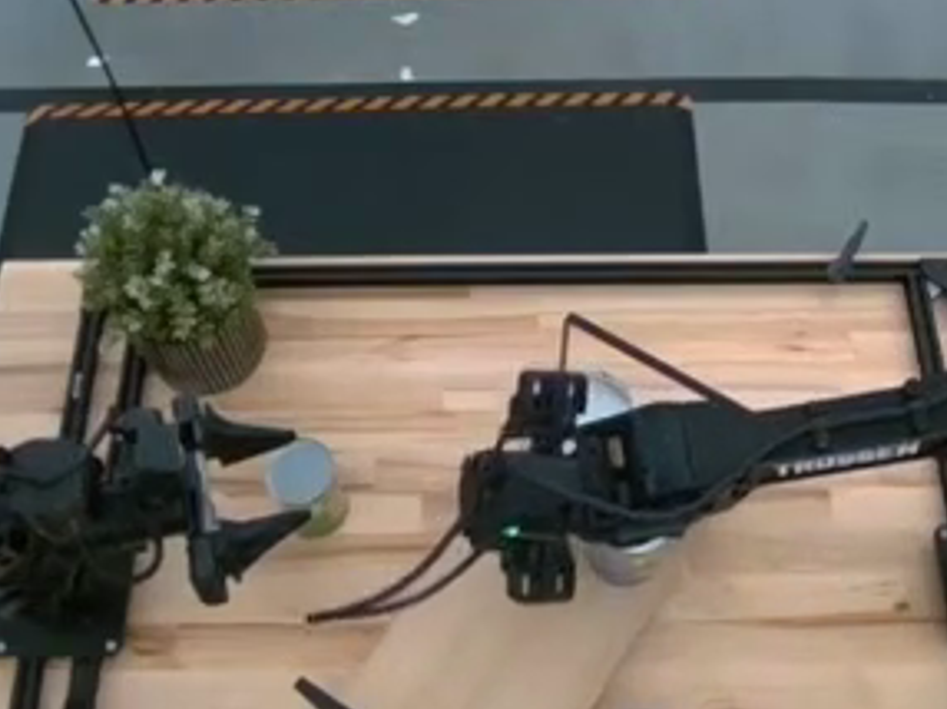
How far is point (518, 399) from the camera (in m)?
0.815
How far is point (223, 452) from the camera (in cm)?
90.9
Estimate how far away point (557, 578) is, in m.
0.825
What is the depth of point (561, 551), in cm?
83.9
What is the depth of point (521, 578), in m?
0.814
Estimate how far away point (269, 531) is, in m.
0.845
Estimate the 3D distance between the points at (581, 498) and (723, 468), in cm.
9.6
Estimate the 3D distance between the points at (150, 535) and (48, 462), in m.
0.112
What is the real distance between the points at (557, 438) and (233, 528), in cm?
26.4
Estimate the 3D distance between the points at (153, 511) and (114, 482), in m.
0.050
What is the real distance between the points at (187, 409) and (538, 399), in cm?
30.3
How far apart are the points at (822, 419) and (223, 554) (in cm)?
45.9
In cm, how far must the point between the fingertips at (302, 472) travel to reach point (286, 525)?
5.3
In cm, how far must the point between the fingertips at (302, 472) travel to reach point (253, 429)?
5.9
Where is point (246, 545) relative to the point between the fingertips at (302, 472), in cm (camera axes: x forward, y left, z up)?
-3.3, 3.9, -5.7
